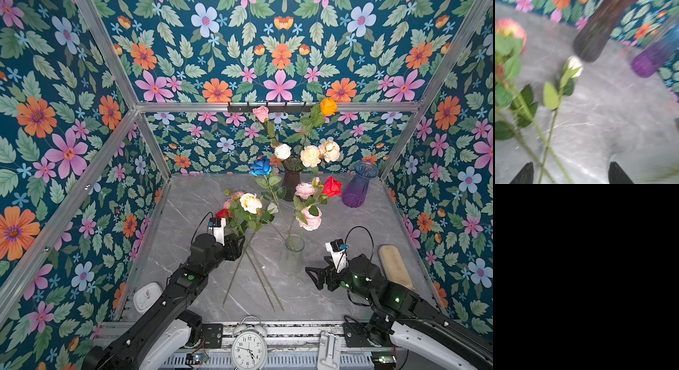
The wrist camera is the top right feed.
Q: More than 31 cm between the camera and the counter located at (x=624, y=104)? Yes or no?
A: yes
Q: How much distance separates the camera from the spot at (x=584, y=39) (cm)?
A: 40.4 cm
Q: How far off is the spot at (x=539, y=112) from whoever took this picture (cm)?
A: 26.1 cm
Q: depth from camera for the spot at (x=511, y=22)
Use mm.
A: 263 mm
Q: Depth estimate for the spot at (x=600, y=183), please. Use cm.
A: 25.6 cm
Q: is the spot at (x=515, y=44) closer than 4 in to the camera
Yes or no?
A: no
